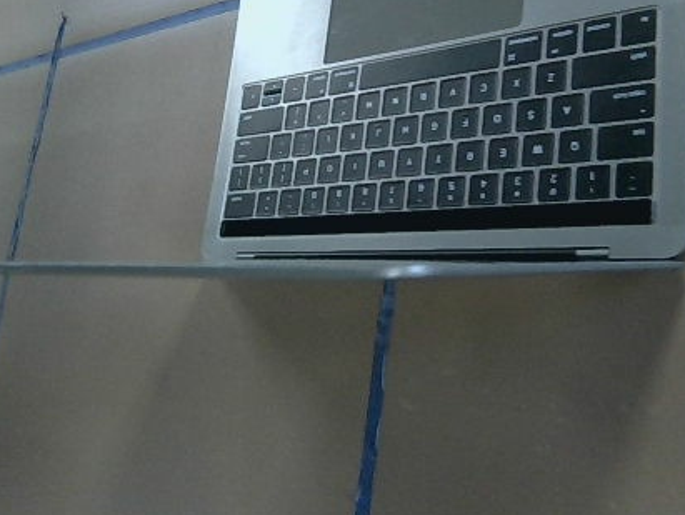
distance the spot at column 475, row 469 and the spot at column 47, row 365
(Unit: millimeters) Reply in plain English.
The distance of the spot at column 475, row 469 from the spot at column 47, row 365 is about 373 mm.
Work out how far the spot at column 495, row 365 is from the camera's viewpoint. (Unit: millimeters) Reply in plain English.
The spot at column 495, row 365 lies at roughly 371 mm from the camera.
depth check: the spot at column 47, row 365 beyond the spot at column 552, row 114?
Yep
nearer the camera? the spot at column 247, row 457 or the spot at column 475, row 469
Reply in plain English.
Comparing the spot at column 247, row 457 and the spot at column 475, row 469, the smaller distance from the camera belongs to the spot at column 475, row 469.
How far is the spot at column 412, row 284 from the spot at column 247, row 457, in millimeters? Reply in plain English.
In the real scene, the spot at column 412, row 284 and the spot at column 247, row 457 are separated by 144 mm, point to point.
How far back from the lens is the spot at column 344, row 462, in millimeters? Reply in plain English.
The camera is separated from the spot at column 344, row 462 by 415 mm.
